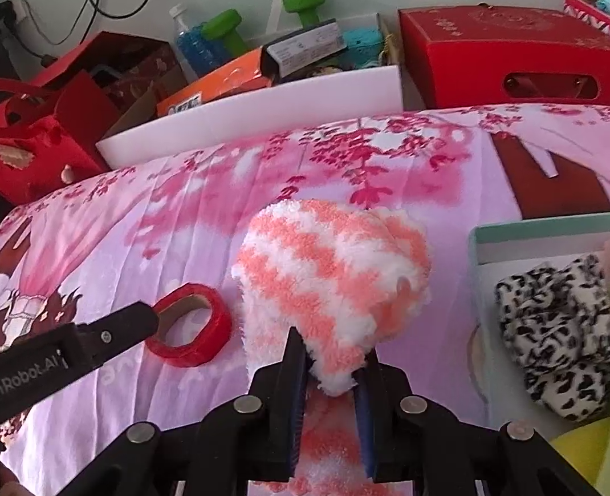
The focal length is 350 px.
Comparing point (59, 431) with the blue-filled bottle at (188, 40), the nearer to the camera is point (59, 431).
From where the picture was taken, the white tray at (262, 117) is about 362 mm away.
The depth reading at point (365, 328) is 92 mm.
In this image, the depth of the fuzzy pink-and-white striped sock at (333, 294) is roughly 109 mm.
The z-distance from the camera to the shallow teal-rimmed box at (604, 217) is 144 mm.
